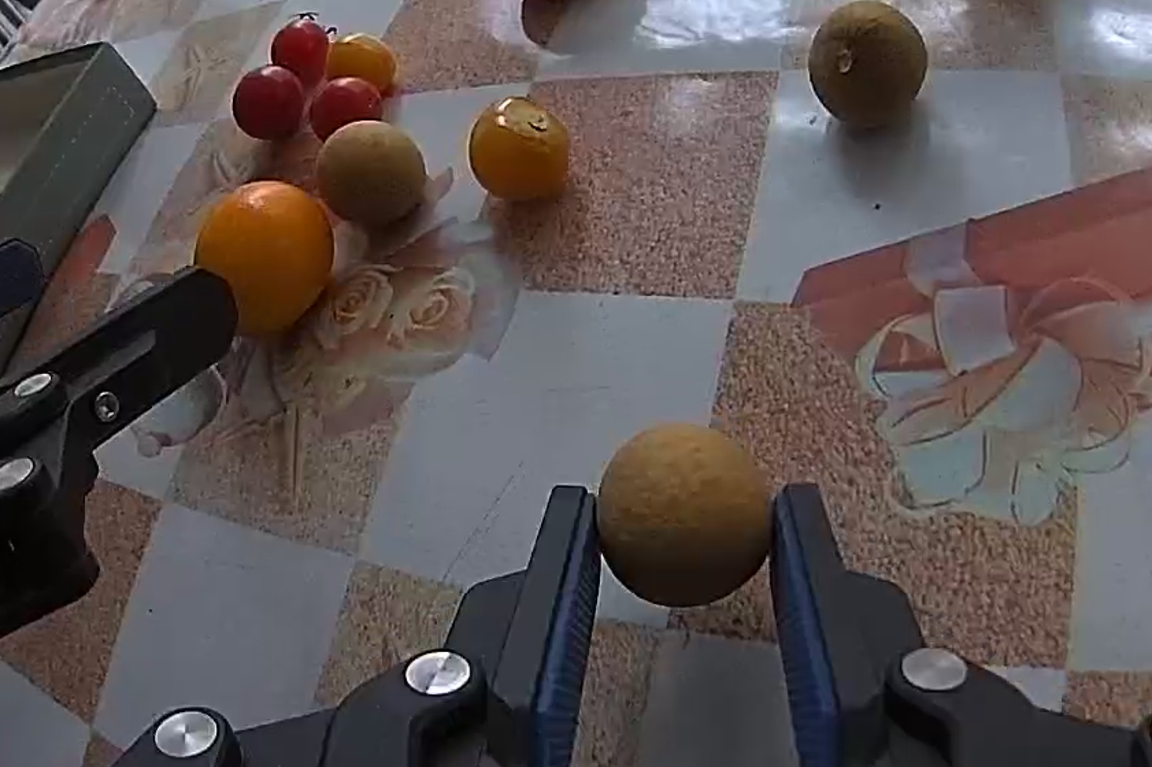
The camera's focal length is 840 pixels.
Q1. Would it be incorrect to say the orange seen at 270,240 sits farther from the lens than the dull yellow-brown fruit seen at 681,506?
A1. No

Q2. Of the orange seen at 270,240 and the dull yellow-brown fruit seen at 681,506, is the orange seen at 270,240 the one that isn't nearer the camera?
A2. Yes

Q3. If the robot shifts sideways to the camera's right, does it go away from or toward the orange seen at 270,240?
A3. Away from

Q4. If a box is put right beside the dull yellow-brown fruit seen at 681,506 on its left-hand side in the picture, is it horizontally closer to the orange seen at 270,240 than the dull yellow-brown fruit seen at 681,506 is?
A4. Yes

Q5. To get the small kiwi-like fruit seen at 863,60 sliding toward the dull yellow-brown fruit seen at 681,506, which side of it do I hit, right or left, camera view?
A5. Right

